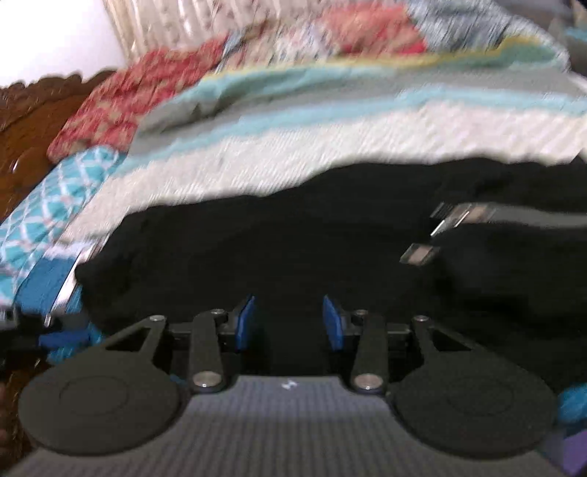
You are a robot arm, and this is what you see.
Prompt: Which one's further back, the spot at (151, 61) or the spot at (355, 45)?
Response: spot at (151, 61)

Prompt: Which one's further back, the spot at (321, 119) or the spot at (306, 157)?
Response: spot at (321, 119)

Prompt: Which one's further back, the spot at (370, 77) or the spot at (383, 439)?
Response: spot at (370, 77)

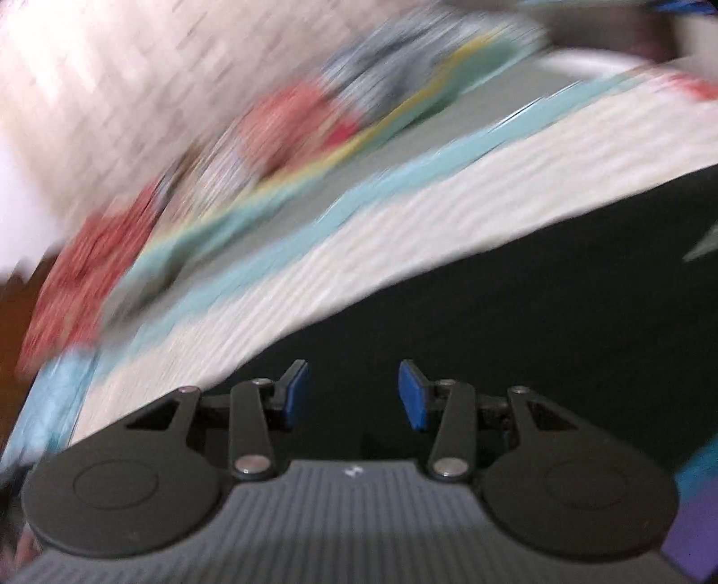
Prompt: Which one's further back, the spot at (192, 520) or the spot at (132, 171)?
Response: spot at (132, 171)

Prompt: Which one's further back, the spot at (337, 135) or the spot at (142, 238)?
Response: spot at (142, 238)

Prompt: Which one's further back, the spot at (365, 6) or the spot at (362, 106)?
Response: spot at (365, 6)

